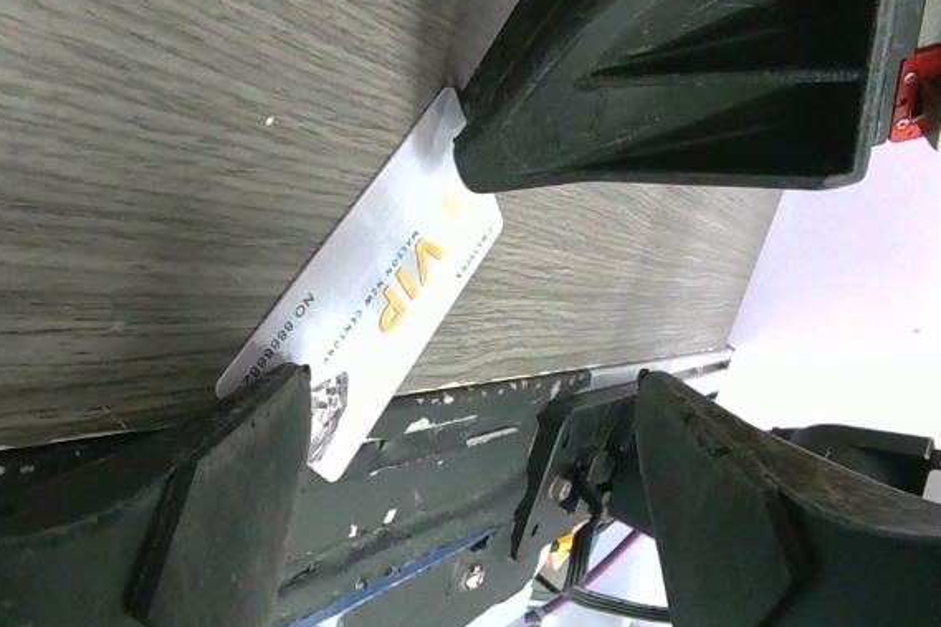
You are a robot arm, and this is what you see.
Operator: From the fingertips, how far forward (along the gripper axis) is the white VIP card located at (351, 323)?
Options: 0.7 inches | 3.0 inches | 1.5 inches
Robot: 0.7 inches
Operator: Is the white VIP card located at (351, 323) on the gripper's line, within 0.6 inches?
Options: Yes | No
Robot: No
